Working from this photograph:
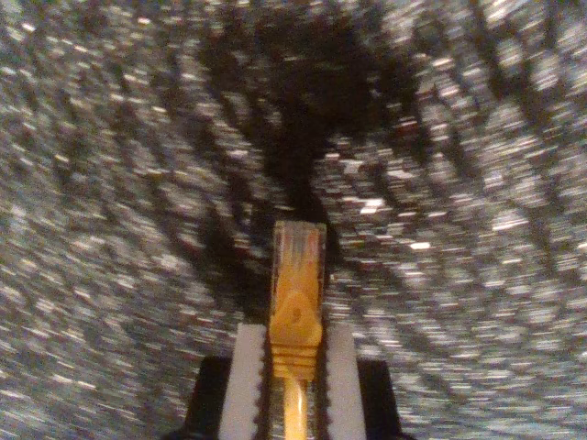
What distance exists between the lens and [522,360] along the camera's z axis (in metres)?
0.169

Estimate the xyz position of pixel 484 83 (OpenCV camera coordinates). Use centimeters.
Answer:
(4.2, -3.0, 12.8)

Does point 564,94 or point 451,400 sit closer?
point 564,94

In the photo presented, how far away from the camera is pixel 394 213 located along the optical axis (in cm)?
14.2

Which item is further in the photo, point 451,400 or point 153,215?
point 451,400

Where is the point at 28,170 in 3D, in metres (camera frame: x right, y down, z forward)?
(-0.062, -0.011, 0.129)

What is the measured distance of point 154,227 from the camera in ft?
0.455

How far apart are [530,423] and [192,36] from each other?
6.19 inches

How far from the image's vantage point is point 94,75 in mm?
120

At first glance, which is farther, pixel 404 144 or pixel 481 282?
pixel 481 282

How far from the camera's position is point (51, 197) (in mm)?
133

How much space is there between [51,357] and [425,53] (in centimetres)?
12.6

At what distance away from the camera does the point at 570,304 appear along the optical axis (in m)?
0.160

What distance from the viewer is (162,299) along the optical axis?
149 millimetres

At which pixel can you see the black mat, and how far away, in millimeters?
(477, 183), 140 millimeters

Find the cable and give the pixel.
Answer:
(296, 316)

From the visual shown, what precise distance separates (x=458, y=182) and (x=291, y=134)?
4.4cm

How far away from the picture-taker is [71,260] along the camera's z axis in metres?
0.141

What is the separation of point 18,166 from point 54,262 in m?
0.026
